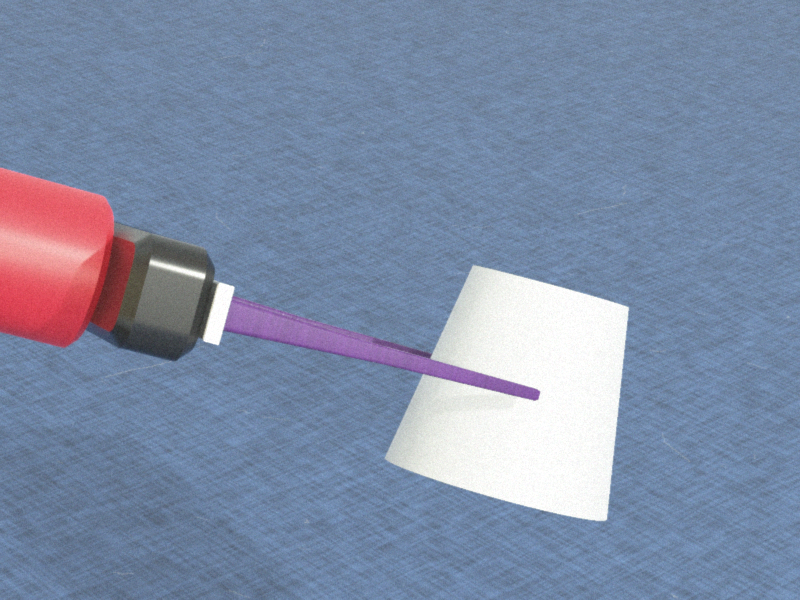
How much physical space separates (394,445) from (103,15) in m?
0.979

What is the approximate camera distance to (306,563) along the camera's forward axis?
40.29 inches

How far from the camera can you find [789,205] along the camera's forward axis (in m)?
1.446

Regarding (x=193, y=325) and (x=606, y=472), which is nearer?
(x=193, y=325)

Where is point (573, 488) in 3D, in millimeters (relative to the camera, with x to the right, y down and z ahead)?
(63, 69, 806)

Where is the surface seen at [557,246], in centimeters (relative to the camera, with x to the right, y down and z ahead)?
(9.7, -3.3, 136.8)

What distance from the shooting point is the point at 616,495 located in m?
1.093

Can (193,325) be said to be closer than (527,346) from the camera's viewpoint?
Yes

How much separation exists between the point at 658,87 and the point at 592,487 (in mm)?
869

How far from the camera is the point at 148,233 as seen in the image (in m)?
0.734

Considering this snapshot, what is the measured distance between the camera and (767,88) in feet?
5.423

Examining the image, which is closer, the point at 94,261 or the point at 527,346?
the point at 94,261

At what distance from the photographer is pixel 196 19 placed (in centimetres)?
174.1

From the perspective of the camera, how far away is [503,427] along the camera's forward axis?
0.800 metres

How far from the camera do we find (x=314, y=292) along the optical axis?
129.1cm

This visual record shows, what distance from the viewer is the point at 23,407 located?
1.148m

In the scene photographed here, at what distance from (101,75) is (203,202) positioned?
0.815ft

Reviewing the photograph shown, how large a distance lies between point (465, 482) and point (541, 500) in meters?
0.028

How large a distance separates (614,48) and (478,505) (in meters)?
0.720

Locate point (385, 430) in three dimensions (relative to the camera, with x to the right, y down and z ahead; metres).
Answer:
(-0.007, 0.067, 1.143)

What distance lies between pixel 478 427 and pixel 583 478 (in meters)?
0.044
